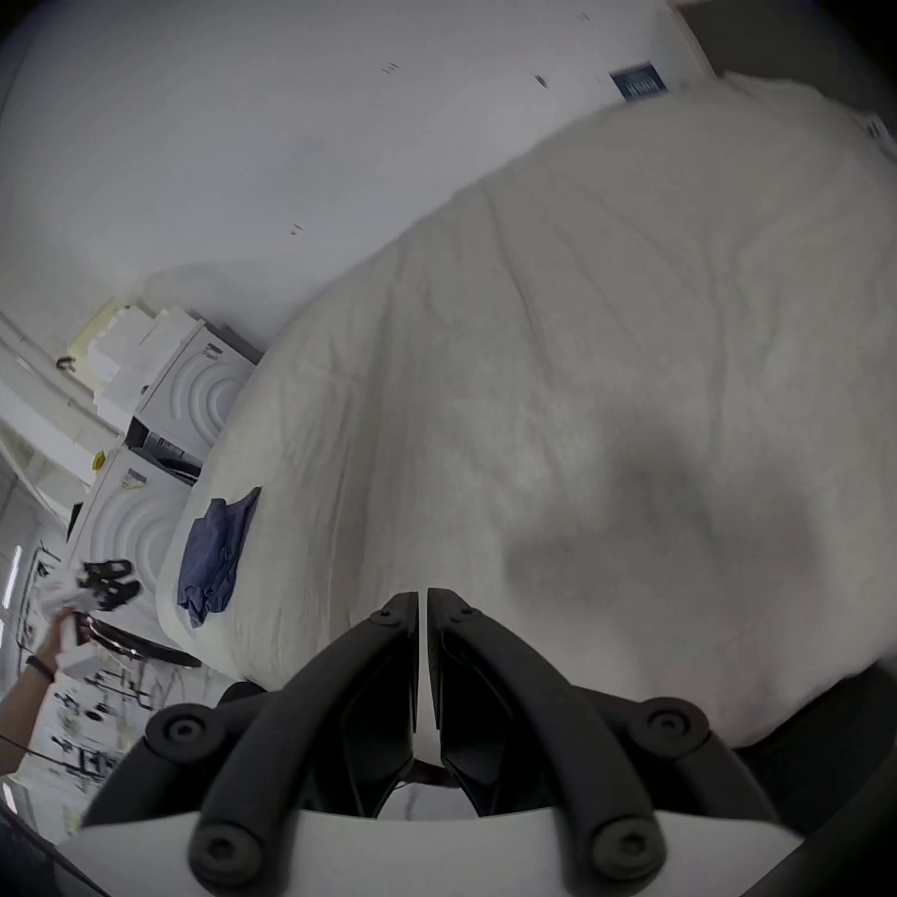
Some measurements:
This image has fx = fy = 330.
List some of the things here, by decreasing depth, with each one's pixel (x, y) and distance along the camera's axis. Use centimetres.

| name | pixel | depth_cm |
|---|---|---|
| white washing machine | [188, 406] | 106.3 |
| blue folded cloth | [211, 557] | 40.1 |

